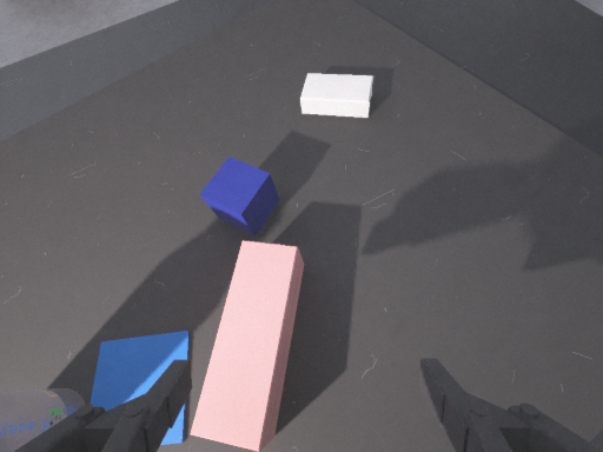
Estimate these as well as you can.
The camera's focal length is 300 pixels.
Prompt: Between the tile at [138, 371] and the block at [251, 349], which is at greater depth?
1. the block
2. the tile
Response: 2

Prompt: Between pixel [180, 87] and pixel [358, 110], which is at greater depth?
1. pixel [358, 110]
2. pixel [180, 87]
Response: 2

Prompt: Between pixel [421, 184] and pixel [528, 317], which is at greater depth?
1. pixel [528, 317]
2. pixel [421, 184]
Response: 2

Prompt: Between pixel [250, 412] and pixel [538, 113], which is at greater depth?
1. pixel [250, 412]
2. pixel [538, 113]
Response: 2

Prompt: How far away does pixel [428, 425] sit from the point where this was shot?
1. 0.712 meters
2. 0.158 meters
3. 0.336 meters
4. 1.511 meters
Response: 2

